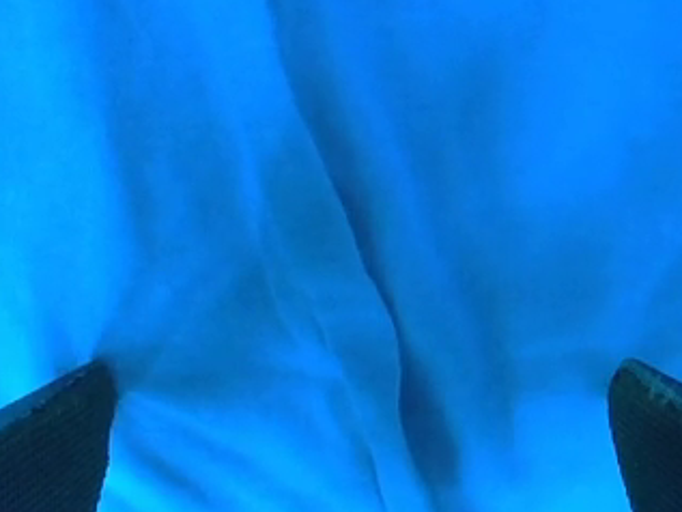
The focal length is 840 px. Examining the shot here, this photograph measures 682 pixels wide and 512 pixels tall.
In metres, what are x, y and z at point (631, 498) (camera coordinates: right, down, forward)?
(0.049, 0.040, 0.137)

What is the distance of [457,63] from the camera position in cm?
12.0

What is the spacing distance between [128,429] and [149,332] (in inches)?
0.83

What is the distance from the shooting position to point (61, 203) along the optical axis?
13.0 centimetres

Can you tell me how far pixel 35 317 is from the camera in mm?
140

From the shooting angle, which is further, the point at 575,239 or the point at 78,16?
the point at 575,239

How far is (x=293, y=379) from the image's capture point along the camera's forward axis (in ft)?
0.475

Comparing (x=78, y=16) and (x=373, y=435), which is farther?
(x=373, y=435)

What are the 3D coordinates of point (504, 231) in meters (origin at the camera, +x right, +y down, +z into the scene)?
(0.027, -0.004, 0.134)

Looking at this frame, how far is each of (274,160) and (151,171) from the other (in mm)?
19

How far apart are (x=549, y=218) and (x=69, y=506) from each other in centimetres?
8.7

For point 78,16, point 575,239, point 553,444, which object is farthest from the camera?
point 553,444

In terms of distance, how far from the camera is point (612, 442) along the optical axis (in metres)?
0.156

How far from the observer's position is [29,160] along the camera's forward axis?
126mm

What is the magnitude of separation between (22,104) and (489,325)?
82 mm

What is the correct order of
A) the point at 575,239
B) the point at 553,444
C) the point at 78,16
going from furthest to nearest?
the point at 553,444, the point at 575,239, the point at 78,16

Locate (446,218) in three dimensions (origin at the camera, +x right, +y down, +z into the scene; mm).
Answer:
(17, -6, 132)

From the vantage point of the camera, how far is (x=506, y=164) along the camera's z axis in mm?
129

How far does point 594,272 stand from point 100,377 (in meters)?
0.086

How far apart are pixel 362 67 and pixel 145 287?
50mm

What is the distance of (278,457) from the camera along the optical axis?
15.4 centimetres

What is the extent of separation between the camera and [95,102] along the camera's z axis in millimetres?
121
